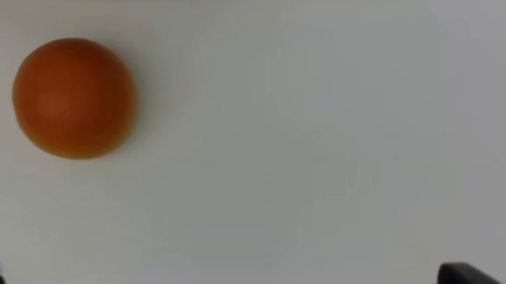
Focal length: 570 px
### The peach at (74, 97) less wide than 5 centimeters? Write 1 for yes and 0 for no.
0

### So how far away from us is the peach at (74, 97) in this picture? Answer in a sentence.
The distance from the camera to the peach at (74, 97) comes out to 29.3 centimeters.

